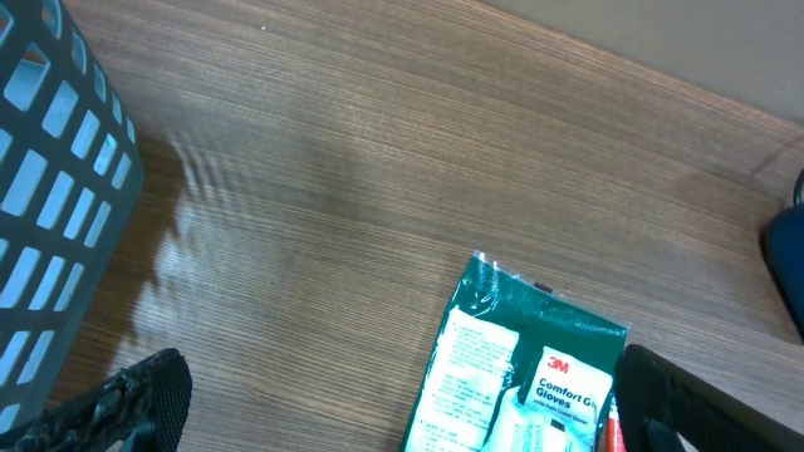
Operator: Would moving the gripper 17cm in its pointing direction leave it still before the green package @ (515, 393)?
Robot: No.
Operator: distance left right from fingers to the green package?
Robot: 7.8cm to the right.
Operator: Relative to the claw's center line in the wrist camera, how far up or down is the green package?
Robot: 15.5cm down.
